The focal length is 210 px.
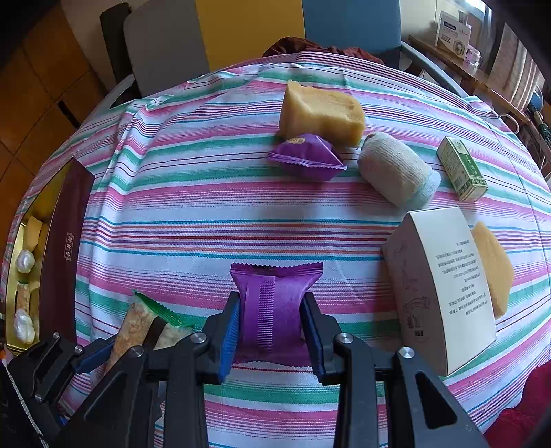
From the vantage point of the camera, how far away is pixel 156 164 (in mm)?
211

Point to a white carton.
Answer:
(444, 293)

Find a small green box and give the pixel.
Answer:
[463, 169]

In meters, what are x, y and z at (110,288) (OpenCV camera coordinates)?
(-0.152, 0.045, 0.155)

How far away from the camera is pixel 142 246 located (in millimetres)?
169

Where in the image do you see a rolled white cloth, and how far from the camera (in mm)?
[395, 172], 133 mm

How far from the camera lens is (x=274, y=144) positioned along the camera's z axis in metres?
0.201

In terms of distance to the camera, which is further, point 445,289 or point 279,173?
point 279,173

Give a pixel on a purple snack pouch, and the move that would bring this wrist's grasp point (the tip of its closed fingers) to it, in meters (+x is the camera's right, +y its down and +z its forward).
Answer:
[275,303], offset (0.001, -0.005, -0.025)

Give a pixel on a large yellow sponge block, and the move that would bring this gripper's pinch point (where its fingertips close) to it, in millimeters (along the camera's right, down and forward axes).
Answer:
(320, 112), offset (42, -147, 27)

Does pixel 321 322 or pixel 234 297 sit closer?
pixel 321 322

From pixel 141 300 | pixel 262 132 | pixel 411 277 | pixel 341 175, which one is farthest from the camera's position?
pixel 262 132

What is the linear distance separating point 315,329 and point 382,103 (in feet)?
0.980

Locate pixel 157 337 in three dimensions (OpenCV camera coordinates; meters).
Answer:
(-0.076, 0.066, 0.117)

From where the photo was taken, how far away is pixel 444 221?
0.098m

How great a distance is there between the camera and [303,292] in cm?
11.0

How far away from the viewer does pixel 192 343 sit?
0.241 feet

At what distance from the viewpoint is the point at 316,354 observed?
74 mm

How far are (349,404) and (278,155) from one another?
0.154m

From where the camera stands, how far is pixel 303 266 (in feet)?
0.403

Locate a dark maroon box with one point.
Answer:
(65, 248)

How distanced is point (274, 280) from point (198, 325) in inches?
2.88

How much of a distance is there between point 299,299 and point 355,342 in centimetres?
3.9
